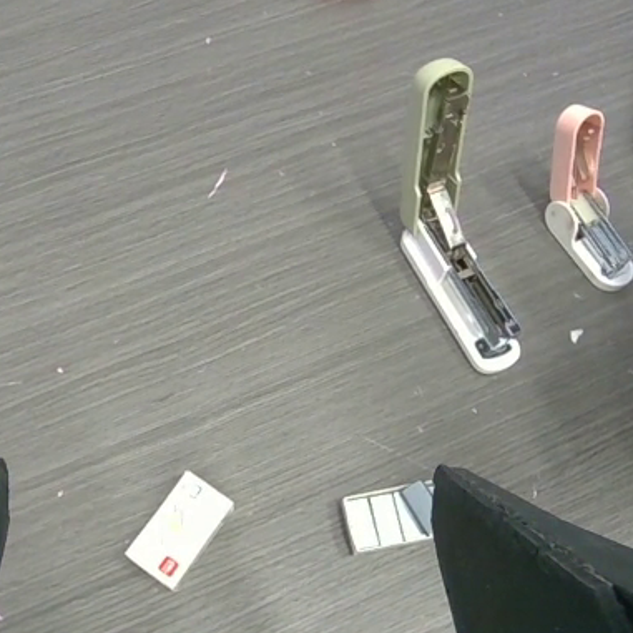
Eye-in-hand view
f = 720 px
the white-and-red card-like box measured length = 55 millimeters
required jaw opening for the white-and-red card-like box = 31 millimeters
